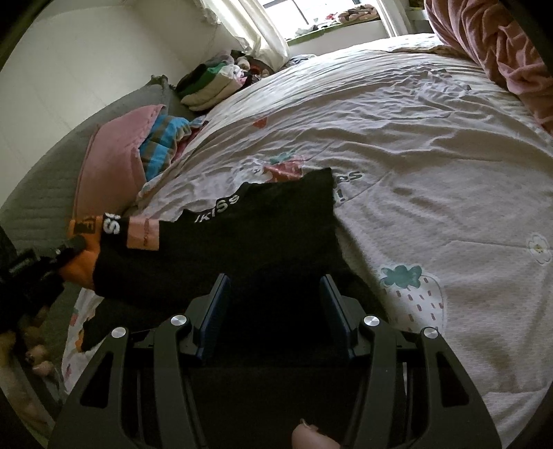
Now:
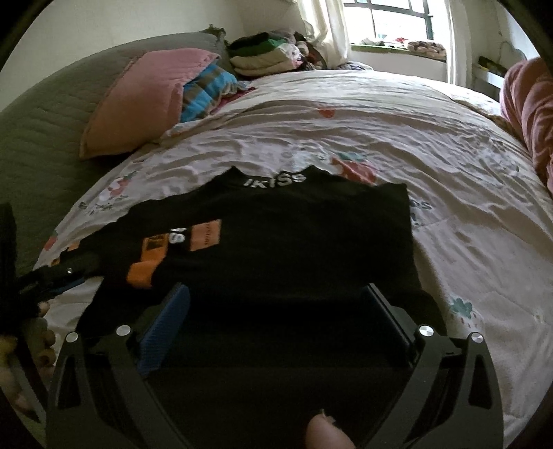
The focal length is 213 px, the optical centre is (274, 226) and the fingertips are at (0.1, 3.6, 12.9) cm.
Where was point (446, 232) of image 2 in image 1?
[380, 195]
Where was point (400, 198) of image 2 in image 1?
[323, 181]
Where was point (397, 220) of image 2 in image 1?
[318, 206]
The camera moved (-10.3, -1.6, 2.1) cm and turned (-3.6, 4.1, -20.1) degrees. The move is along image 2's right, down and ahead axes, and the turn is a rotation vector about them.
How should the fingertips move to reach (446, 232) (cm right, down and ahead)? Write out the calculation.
In image 1: (380, 195)
Lens distortion: too large to triangulate
Estimated depth ≈ 19.8 cm
Right of the camera ≈ 21.1 cm
Down from the camera ≈ 0.8 cm
From the fingertips = (right, down, depth) - fingertips = (21.1, 0.8, 19.8) - (0.1, 3.6, 12.9) = (21.0, -2.8, 6.9) cm
If I closed now, would that point be between the fingertips? no
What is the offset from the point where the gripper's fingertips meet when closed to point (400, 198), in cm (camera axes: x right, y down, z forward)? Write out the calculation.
In image 1: (323, 181)
Lens distortion: too large to triangulate
Estimated depth ≈ 22.7 cm
Right of the camera ≈ 15.5 cm
Down from the camera ≈ -3.5 cm
From the fingertips = (right, down, depth) - fingertips = (15.5, -3.5, 22.7) - (0.1, 3.6, 12.9) = (15.4, -7.1, 9.8) cm
If I closed now, would that point be between the fingertips? no
